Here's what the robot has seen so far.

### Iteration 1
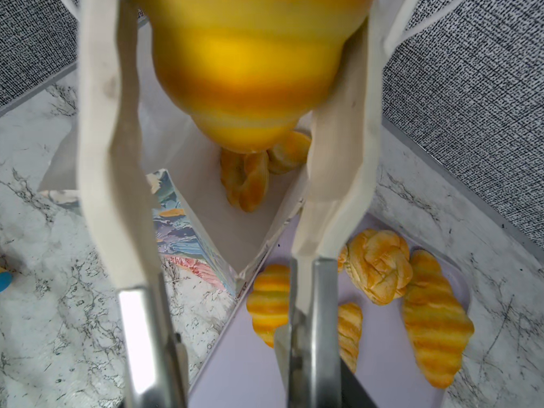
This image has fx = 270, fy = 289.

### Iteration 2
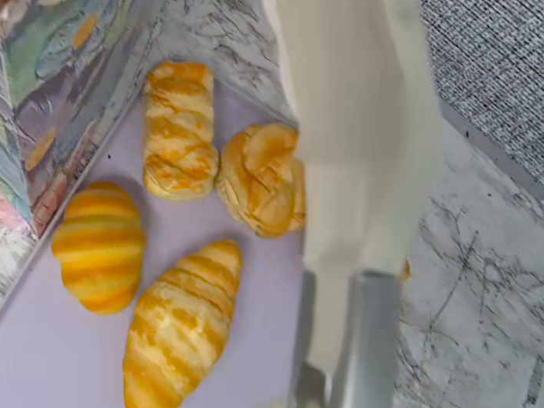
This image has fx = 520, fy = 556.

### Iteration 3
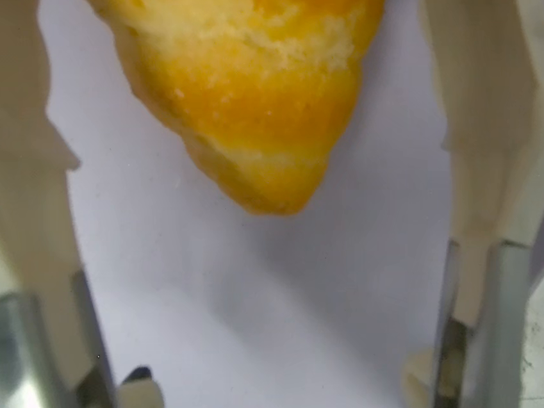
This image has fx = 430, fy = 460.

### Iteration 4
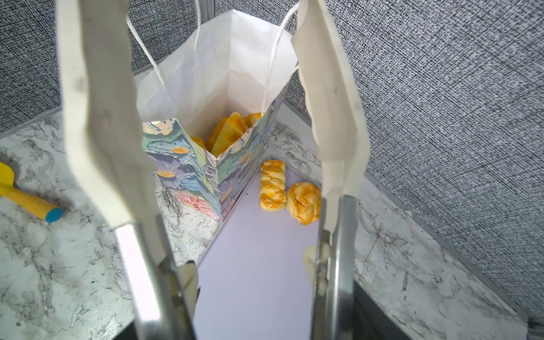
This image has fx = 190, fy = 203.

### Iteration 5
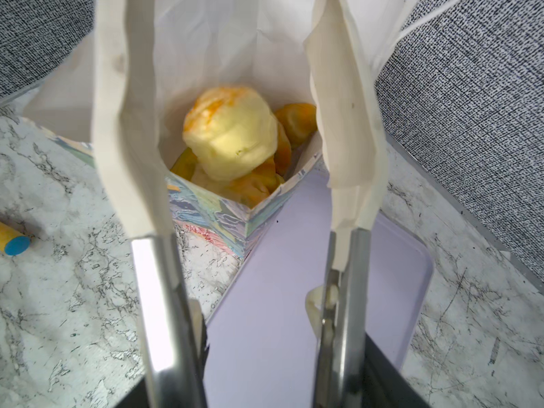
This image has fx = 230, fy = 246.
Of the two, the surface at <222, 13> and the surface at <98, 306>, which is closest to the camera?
surface at <222, 13>
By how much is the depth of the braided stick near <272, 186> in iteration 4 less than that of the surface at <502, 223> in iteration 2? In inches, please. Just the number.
6.0
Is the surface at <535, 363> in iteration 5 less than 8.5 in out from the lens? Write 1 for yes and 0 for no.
0
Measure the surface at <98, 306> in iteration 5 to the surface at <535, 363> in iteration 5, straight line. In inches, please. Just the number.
26.7
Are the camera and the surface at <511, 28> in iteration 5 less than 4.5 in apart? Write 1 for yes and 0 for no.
0
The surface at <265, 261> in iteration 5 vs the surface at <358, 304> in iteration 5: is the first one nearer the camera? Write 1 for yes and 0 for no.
0
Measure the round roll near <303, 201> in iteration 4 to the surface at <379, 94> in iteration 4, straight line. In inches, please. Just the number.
11.1
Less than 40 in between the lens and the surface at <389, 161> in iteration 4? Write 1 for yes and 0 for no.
1
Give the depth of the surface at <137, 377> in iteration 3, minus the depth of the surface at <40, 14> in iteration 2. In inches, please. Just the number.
-2.3
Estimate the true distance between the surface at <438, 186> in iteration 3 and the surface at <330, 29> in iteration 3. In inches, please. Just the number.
3.0
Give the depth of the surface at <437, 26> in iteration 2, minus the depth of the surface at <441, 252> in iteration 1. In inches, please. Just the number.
5.0
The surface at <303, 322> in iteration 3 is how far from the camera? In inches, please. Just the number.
5.3
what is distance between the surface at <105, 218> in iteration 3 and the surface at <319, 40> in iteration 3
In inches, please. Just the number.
2.9
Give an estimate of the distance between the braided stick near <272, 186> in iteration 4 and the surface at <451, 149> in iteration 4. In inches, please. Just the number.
15.0
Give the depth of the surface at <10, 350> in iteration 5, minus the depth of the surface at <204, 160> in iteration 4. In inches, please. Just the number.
3.8
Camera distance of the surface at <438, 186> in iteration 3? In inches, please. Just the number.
5.0
